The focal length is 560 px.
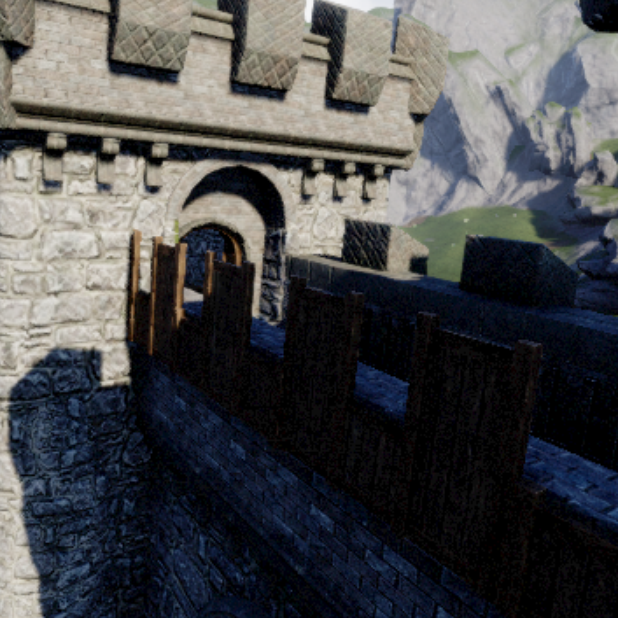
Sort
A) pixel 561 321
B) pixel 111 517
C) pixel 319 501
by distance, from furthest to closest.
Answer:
pixel 111 517 → pixel 561 321 → pixel 319 501

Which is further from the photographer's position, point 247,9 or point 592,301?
point 592,301

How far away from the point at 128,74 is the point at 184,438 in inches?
260

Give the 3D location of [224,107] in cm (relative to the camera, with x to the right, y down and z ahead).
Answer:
(-172, -406, 1084)

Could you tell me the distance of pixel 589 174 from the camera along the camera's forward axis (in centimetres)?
8213

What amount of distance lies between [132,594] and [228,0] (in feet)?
42.6

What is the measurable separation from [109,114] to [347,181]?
6.50 meters

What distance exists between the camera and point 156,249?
9746 millimetres

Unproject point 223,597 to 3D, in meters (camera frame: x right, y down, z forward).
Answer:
(-1.57, 4.95, 9.97)

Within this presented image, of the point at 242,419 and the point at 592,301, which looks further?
the point at 592,301

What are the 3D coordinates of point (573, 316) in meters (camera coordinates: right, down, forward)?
(3.79, 0.05, 9.15)

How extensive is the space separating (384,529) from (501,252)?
5.34 meters

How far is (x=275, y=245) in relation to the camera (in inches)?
528

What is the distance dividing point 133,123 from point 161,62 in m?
1.20

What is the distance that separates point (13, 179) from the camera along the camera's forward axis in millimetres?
9015

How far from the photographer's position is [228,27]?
34.5ft

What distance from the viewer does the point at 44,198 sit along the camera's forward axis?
9.41 metres

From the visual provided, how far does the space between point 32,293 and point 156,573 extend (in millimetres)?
6826

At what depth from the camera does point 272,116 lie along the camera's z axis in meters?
11.6

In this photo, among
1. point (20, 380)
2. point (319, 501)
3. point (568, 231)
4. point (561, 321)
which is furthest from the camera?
point (568, 231)

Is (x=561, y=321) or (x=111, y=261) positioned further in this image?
(x=111, y=261)

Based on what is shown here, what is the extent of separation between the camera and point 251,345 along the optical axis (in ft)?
26.7

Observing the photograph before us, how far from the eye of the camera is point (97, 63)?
9005mm
